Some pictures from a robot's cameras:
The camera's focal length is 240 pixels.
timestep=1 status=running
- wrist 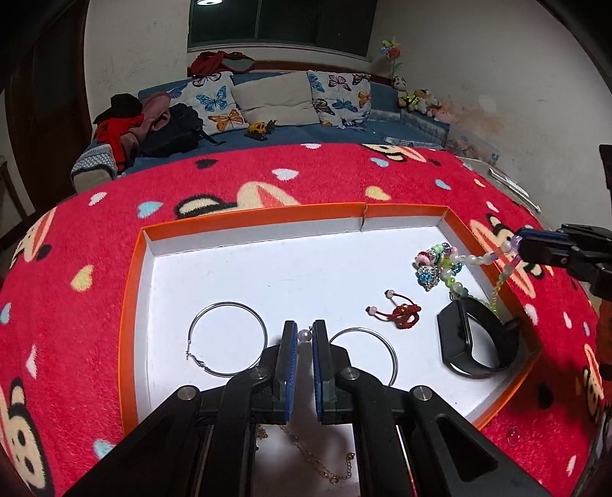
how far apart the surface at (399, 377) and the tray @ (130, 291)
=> ~17.6 cm
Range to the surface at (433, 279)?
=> ~18.4 cm
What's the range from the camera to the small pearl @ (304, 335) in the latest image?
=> ~13.2 cm
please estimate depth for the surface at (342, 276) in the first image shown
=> ~17.6 cm
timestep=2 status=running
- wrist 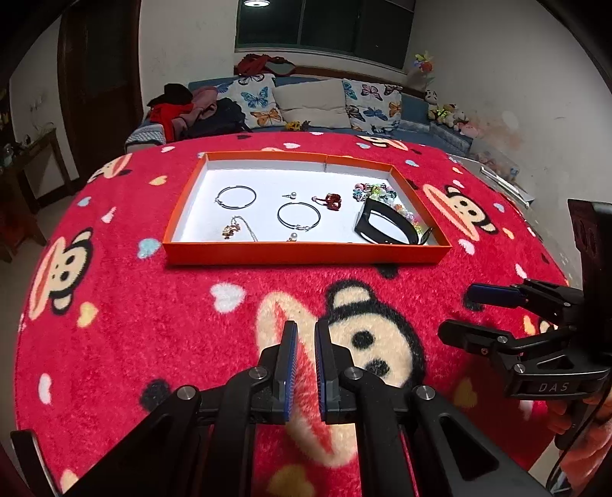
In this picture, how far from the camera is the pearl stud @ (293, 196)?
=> ~28.8 cm
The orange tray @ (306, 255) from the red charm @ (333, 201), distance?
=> ~10.3 cm
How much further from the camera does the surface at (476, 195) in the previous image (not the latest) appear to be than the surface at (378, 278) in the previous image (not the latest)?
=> ~15.4 cm
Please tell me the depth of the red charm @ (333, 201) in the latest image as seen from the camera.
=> ~28.0 cm
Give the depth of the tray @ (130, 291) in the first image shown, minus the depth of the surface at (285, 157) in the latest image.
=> -20.9 cm
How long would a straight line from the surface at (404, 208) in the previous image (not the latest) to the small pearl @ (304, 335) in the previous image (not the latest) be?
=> ~15.6 cm
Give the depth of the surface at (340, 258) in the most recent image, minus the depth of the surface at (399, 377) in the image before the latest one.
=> 9.1 cm
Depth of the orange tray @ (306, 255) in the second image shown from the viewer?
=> ~21.2 cm
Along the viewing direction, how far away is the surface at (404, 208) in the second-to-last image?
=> ~20.9 cm
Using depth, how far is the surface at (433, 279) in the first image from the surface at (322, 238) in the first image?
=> ~10.5 cm
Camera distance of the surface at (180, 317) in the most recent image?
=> ~17.3 cm
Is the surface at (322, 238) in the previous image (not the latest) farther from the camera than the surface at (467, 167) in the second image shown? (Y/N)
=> N
